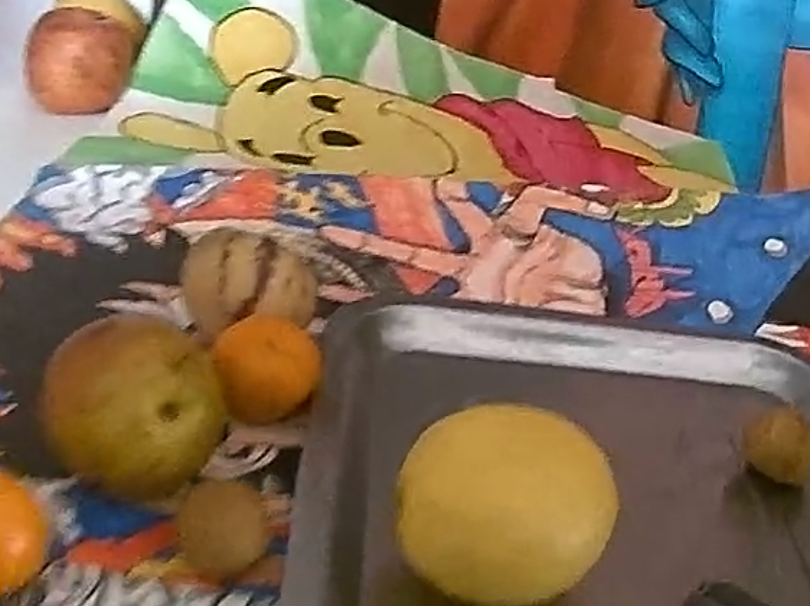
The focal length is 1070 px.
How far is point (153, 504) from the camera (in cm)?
30.7
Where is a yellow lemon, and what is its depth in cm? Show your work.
Pixel: (505, 504)
Edges: (395, 507), (620, 507)
Apparent size = 620 - 395 = 225 px
True size ~ 6.1 cm
Distance from the camera = focal length * true size / apparent size = 1070 * 6.1 / 225 = 29.0 cm
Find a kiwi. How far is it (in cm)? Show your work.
Pixel: (224, 526)
Edges: (223, 480), (223, 583)
Apparent size = 583 - 480 = 103 px
True size ~ 2.8 cm
Distance from the camera = focal length * true size / apparent size = 1070 * 2.8 / 103 = 29.1 cm
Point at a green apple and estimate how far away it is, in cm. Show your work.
Pixel: (134, 408)
Edges: (48, 364), (218, 445)
Apparent size = sqrt((218 - 48)**2 + (445 - 364)**2) = 188 px
True size ~ 5.3 cm
Distance from the camera = focal length * true size / apparent size = 1070 * 5.3 / 188 = 30.2 cm
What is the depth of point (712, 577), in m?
0.309
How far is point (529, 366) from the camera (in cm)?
40.7
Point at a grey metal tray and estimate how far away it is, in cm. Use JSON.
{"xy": [632, 372], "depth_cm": 40.9}
